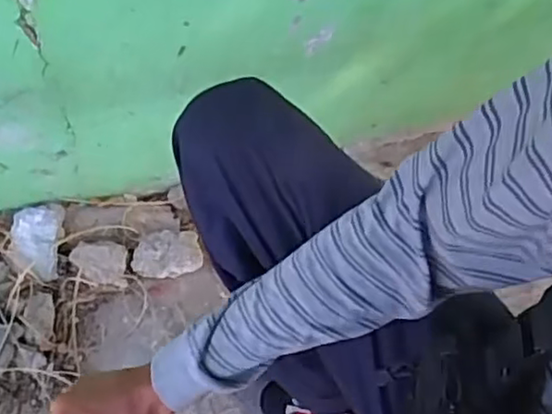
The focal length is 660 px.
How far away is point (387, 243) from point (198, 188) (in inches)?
8.04

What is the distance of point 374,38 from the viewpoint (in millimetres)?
895

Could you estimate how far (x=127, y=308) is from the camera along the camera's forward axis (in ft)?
3.291

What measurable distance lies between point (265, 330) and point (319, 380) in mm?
222

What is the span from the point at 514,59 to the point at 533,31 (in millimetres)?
57

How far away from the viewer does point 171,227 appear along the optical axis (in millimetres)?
1060

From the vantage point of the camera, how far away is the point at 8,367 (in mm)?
934

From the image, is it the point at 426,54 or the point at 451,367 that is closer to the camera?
the point at 451,367

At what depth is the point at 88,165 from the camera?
3.233 feet

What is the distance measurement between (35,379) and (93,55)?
0.478 meters

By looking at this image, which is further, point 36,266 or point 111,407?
point 36,266

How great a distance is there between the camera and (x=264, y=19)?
0.817 metres

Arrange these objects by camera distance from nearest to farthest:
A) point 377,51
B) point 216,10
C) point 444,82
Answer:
1. point 216,10
2. point 377,51
3. point 444,82

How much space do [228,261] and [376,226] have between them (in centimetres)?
19.1

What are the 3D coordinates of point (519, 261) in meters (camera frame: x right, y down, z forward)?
(0.173, 0.039, 0.474)

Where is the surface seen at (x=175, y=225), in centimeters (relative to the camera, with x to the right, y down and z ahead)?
(-16.3, 2.9, 106.4)

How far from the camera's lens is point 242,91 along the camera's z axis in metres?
0.632

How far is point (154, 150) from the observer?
100.1 centimetres

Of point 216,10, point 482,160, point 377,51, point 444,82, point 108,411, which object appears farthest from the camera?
point 444,82

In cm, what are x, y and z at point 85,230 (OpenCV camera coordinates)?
(-29.0, 3.6, 99.9)

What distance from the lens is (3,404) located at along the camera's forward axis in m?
0.936

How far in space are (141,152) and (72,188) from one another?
12.8 centimetres

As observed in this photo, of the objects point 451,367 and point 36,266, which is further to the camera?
point 36,266
